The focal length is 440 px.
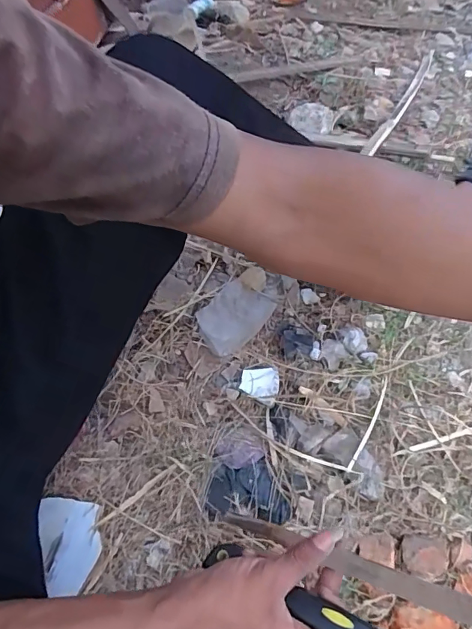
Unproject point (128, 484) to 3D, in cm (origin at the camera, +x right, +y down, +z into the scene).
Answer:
(-12.3, 19.4, 50.4)

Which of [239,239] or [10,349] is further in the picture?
[10,349]

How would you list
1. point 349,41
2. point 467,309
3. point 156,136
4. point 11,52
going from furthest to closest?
1. point 349,41
2. point 467,309
3. point 156,136
4. point 11,52

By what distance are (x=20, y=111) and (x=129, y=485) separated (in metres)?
0.42

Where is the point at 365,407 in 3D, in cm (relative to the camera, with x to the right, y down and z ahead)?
(15.9, 11.4, 54.3)

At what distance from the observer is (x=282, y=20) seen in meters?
1.07

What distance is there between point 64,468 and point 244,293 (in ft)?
1.06

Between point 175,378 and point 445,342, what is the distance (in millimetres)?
367

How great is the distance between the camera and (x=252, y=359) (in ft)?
1.97

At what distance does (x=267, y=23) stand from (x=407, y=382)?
37.21 inches

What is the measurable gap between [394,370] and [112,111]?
47.2 centimetres

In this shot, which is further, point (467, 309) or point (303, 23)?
point (303, 23)

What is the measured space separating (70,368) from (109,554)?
0.655 ft

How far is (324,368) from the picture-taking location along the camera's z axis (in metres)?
0.57

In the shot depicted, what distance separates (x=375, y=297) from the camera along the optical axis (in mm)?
265

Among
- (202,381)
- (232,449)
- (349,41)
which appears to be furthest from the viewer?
(349,41)

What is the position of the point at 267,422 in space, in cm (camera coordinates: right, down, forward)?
(3.9, 13.3, 54.5)

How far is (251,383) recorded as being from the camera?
582 millimetres

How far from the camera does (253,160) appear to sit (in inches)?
9.12

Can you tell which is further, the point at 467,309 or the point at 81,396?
the point at 81,396

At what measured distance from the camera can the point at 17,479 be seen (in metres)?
0.41

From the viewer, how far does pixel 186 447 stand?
1.749ft

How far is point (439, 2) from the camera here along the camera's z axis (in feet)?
3.62
